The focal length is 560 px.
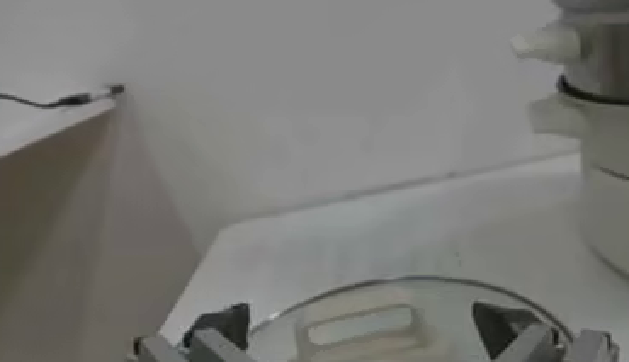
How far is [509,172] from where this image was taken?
0.714 meters

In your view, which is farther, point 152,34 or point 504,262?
point 152,34

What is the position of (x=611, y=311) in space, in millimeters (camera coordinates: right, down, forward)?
(218, 96, 400)

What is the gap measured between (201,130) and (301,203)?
0.170 m

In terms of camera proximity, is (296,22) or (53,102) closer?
(296,22)

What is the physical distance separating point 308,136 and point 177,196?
0.685 feet

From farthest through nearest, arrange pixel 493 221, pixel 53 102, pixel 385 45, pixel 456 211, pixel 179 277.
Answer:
pixel 179 277, pixel 53 102, pixel 385 45, pixel 456 211, pixel 493 221

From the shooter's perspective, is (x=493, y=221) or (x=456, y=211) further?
(x=456, y=211)

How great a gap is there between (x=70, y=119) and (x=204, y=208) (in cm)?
22.6

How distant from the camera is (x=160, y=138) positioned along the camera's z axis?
2.558 ft

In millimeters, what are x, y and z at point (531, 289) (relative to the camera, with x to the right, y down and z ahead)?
(179, 90, 454)

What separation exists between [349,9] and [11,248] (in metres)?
0.615

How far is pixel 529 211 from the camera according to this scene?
0.596m

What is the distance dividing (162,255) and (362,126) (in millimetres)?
353

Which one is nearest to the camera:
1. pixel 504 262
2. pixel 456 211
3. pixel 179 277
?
pixel 504 262

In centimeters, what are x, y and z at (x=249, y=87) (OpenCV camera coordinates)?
(-8.6, -12.4, 74.5)

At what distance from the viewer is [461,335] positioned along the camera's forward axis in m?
0.418

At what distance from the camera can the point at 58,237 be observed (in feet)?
2.759

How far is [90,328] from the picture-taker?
2.899 ft

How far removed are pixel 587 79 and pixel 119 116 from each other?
598mm

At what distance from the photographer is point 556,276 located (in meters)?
0.464

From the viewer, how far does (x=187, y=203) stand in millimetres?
804

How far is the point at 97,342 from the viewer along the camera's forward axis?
890mm
